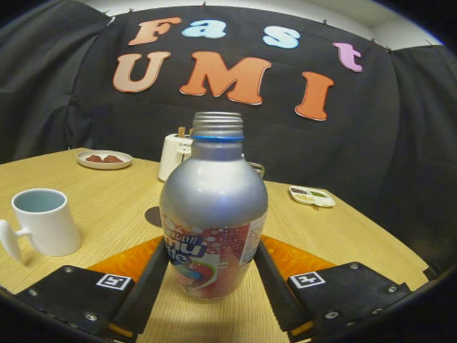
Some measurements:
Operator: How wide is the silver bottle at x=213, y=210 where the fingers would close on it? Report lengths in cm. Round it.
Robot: 6 cm
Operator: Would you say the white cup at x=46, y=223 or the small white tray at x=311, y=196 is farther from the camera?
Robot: the small white tray
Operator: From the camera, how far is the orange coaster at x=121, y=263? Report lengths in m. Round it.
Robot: 0.10 m
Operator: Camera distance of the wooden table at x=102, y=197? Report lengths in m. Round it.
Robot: 0.40 m
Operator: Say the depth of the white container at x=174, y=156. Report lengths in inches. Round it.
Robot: 23 in
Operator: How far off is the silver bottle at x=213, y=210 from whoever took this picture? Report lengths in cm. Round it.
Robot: 10 cm
